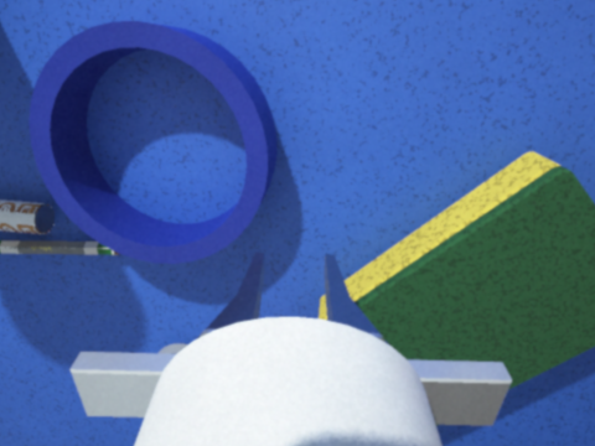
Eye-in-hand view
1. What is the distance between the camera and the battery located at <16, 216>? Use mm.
179
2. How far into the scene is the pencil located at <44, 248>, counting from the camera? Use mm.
192
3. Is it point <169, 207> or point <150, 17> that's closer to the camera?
point <150, 17>
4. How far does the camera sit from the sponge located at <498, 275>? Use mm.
151
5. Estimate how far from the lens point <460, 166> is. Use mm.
165
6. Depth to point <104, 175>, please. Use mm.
182
